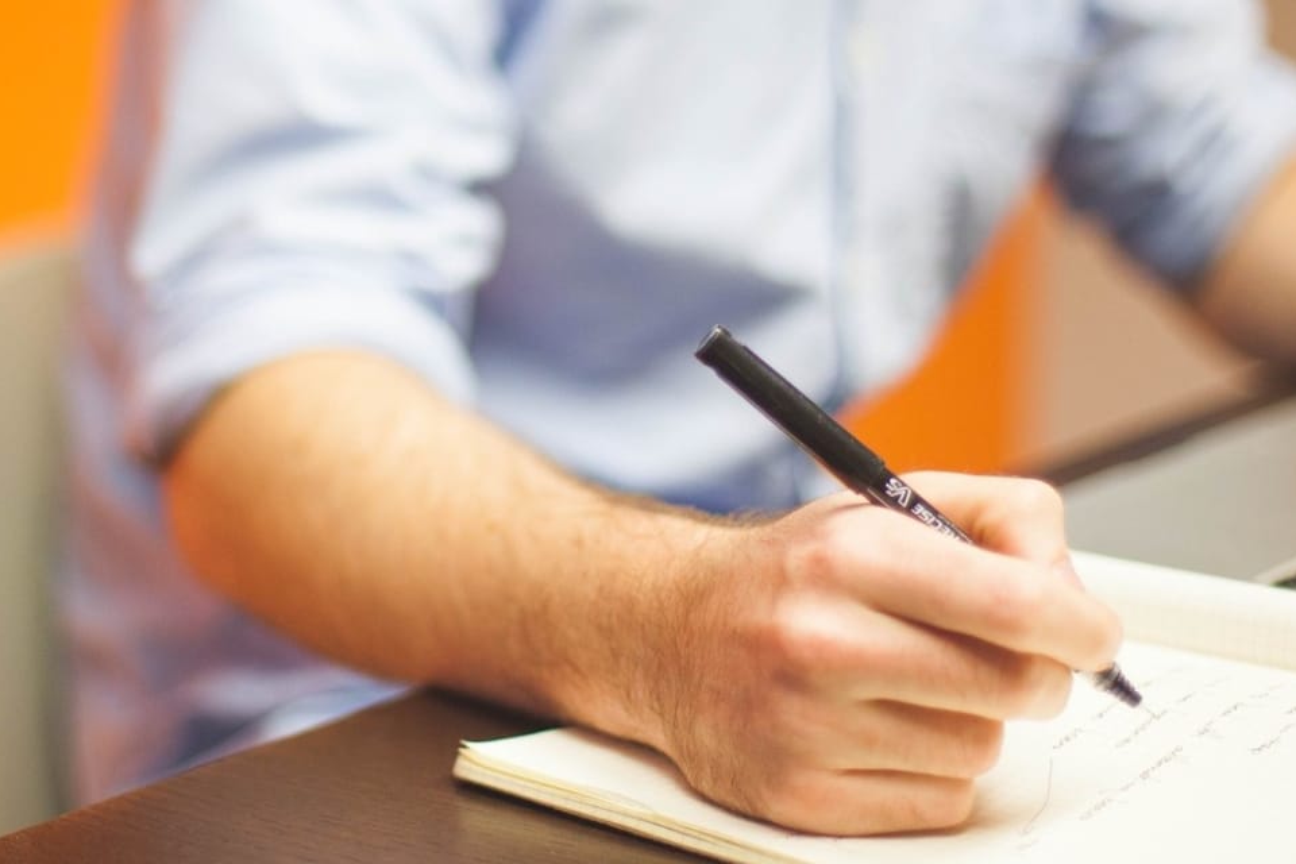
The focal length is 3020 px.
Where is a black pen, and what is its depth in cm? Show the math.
Position in the image: (845, 454)
Edge pixels: (705, 338), (1136, 699)
Size in the image = sqrt((1136 - 705)^2 + (699 - 338)^2) = 562 px
Physical size: about 13.5 cm
Distance from the camera = focal length * physical size / size in the image = 3020 * 13.5 / 562 = 72.5 cm
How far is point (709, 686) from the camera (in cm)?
74.5
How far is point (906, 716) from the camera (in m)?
0.715
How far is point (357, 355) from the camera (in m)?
0.954
